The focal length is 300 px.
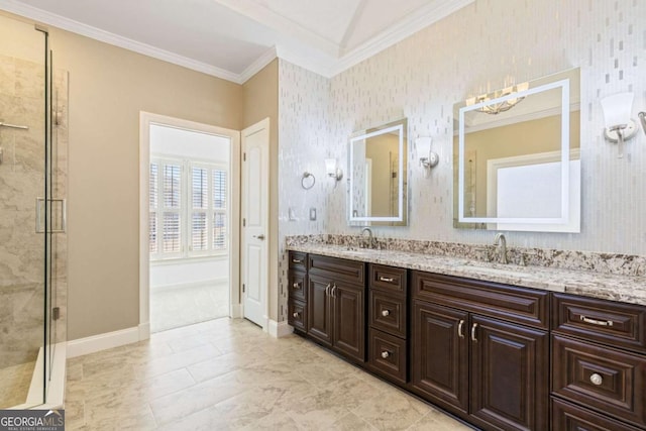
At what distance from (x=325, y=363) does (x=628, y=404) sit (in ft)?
6.00

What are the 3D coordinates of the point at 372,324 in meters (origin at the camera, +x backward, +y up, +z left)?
(-2.28, -0.82, -0.38)

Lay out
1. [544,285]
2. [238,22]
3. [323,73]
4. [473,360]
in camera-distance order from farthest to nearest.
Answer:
[323,73] > [238,22] > [473,360] > [544,285]

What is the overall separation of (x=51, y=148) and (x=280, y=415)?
9.03 feet

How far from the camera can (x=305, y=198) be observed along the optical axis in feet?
10.8

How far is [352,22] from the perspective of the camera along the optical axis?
298 cm

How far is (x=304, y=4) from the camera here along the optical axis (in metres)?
2.74

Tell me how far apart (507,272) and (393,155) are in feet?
4.89

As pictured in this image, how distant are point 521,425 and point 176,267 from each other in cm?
514

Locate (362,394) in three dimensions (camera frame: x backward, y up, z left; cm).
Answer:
(-208, -123, -27)

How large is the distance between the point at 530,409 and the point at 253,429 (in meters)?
1.46

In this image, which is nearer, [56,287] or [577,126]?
[577,126]

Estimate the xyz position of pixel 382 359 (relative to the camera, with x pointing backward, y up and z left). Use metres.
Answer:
(-2.21, -1.06, -0.43)

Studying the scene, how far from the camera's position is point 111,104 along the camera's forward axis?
283 centimetres

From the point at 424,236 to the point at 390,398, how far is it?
1.25 meters

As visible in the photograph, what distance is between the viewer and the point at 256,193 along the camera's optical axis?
3385mm

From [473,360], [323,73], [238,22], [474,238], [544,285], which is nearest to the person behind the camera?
[544,285]

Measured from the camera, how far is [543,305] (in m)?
1.45

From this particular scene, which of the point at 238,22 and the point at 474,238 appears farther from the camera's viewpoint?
the point at 238,22

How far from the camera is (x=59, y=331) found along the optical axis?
257 cm

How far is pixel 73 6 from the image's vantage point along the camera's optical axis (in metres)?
2.48

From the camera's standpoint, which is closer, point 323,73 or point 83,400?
point 83,400

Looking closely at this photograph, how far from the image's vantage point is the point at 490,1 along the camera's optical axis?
221cm
